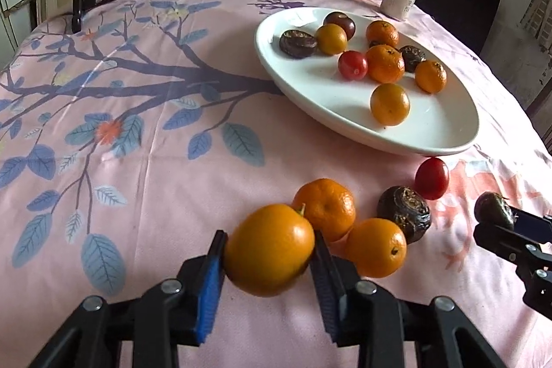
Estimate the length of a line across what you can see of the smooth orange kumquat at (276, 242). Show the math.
Physical size ≈ 3.9 cm
Opposite edges: (235, 284), (303, 216)
Size in pixels = √((303 - 235)² + (284 - 216)²) = 96 px
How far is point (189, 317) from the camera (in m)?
0.07
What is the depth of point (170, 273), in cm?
13.6
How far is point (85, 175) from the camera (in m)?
0.16
